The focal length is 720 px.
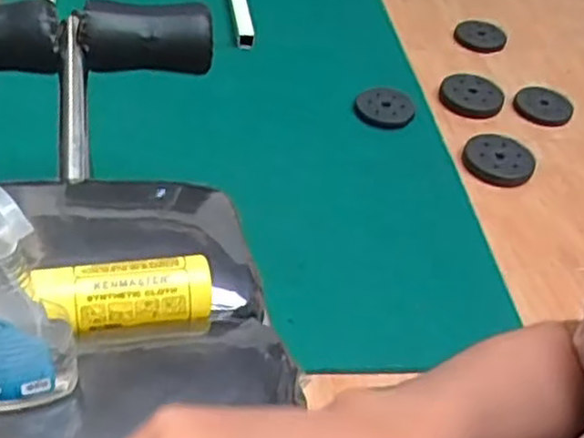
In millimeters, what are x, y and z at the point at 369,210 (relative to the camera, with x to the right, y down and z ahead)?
(178, -19, 1707)

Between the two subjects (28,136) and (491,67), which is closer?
(28,136)

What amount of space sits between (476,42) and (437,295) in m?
0.876

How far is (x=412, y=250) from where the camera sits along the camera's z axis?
66.07 inches

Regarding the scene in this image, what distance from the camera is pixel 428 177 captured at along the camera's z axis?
5.886ft

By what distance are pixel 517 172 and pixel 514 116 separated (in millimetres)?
178

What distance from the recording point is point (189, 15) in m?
1.179

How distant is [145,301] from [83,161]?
42.4 cm

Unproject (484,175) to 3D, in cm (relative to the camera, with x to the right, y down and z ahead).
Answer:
(47.5, -10.9, 185.3)

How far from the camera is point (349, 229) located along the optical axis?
1664mm

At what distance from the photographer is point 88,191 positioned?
36.70 inches

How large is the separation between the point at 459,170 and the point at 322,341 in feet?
1.929

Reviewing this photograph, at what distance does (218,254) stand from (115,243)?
0.441ft

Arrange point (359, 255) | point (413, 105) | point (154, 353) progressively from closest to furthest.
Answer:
point (154, 353) < point (359, 255) < point (413, 105)

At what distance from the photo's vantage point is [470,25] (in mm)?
2189

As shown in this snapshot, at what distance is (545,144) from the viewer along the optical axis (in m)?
1.926

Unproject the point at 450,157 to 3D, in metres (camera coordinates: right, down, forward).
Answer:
(0.394, -0.155, 1.855)

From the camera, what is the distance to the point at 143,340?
726 millimetres

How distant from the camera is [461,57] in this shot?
2108mm

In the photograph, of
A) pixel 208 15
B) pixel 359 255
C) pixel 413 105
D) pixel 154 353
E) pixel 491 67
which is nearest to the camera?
pixel 154 353

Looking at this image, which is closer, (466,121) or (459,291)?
(459,291)

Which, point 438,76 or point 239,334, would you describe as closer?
point 239,334

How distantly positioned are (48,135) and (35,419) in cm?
126.5
